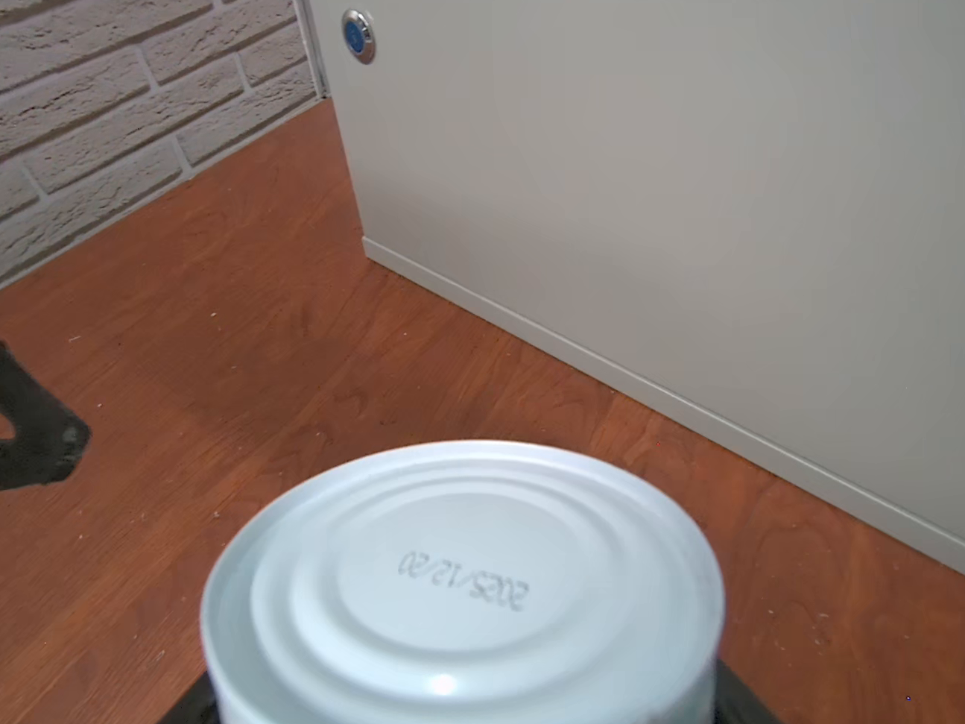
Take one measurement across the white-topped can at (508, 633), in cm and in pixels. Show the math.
Real size ≈ 6.5 cm
Edge pixels: (202, 633), (720, 633)
Size in the image = 720 − 202 = 518 px
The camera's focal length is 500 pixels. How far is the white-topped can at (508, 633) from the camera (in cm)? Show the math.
Depth = focal length × real size ÷ size in the image = 500 × 6.5 ÷ 518 = 6.3 cm
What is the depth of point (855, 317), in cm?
21.8
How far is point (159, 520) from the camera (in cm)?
30.7
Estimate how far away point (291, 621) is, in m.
0.069
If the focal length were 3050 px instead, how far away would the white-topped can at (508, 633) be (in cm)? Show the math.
Depth = focal length × real size ÷ size in the image = 3050 × 6.5 ÷ 518 = 38.3 cm
